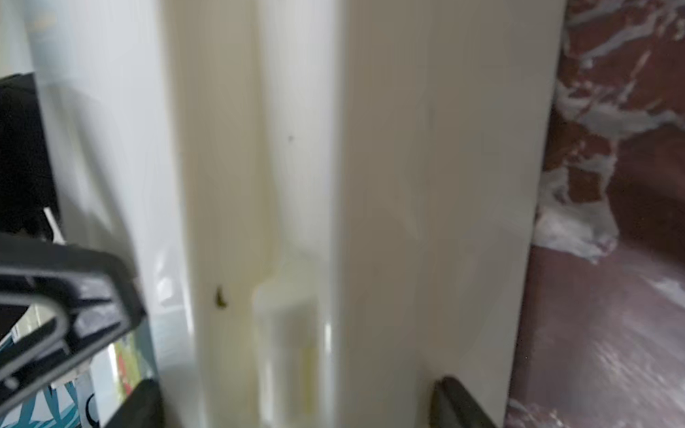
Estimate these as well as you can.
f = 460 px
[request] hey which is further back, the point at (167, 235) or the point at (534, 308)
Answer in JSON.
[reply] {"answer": "point at (534, 308)"}
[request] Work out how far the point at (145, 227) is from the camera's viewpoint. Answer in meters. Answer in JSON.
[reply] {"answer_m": 0.076}
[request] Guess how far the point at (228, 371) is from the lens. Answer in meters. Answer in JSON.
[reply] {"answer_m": 0.077}
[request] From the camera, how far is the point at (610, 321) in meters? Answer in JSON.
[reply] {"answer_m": 0.120}
